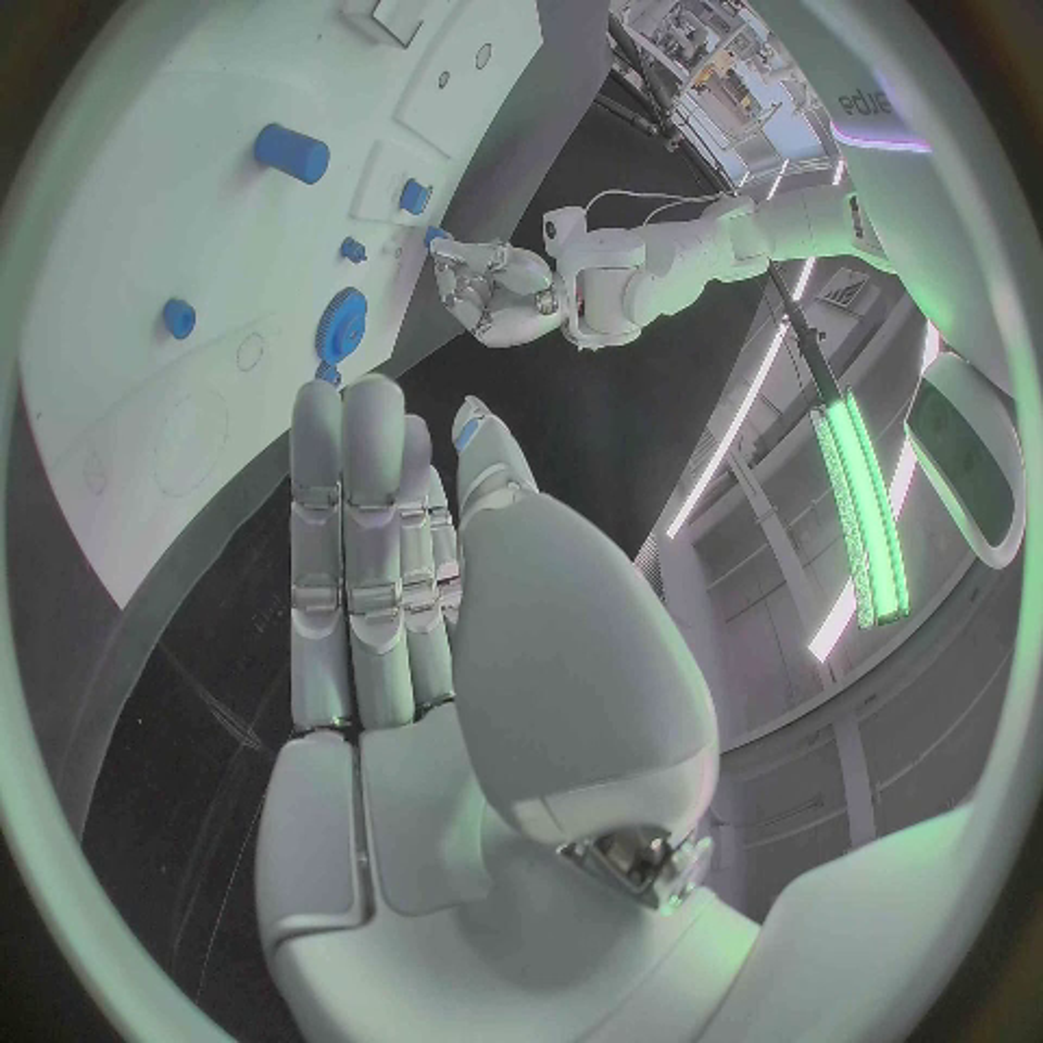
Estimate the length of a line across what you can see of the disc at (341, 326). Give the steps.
Real size: about 6.0 cm
Opposite edges: (324, 362), (359, 292)
Apparent size = sqrt((359 - 324)^2 + (362 - 292)^2) = 78 px
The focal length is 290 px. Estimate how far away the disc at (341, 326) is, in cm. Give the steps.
Depth = focal length * real size / apparent size = 290 * 6.0 / 78 = 22.3 cm
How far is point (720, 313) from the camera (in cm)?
102.9
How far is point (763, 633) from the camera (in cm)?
189.3
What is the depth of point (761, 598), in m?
1.984
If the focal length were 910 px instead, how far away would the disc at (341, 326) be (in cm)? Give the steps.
Depth = focal length * real size / apparent size = 910 * 6.0 / 78 = 70.0 cm
